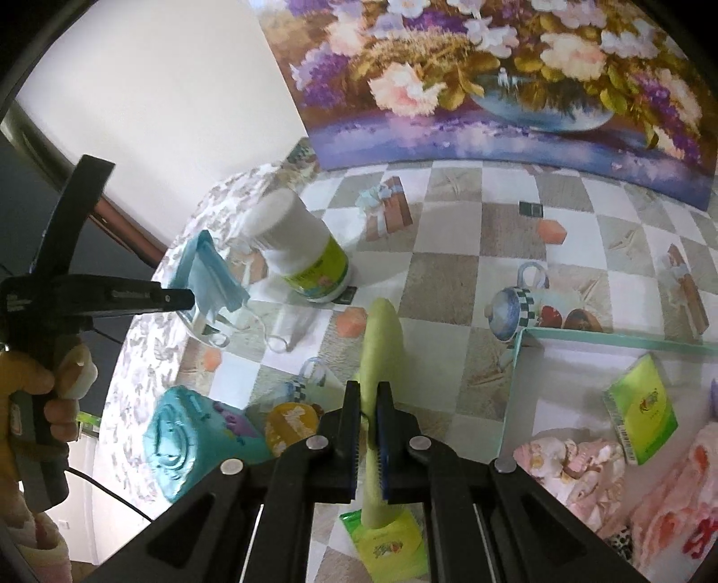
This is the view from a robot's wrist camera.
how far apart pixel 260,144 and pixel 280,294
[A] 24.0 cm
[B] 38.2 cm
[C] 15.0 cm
B
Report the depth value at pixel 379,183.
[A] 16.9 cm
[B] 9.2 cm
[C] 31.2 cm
C
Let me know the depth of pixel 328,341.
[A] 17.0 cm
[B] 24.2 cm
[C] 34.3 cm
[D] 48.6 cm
B
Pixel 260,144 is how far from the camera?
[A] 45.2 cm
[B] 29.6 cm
A
